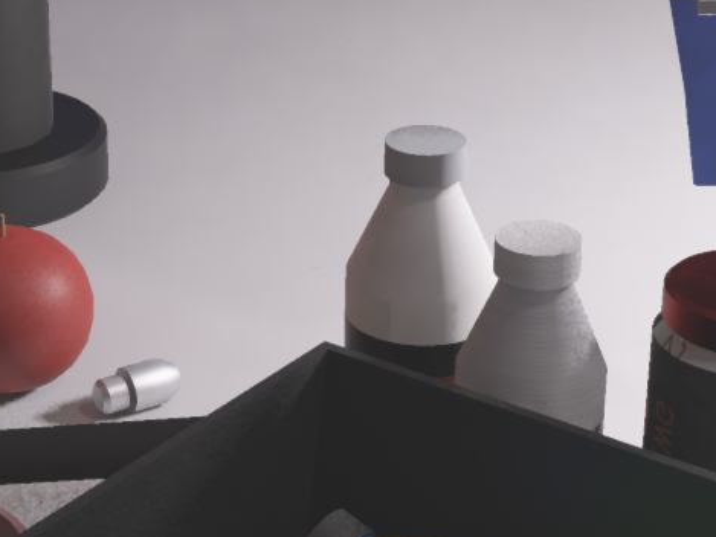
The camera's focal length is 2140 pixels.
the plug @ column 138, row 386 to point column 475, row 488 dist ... 9.9 in
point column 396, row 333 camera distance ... 31.1 in
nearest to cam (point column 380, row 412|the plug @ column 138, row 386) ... point column 380, row 412
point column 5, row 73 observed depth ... 43.9 in
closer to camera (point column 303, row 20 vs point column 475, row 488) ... point column 475, row 488
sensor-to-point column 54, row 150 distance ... 44.7 in
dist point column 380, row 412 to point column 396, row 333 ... 2.1 in
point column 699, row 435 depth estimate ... 29.2 in
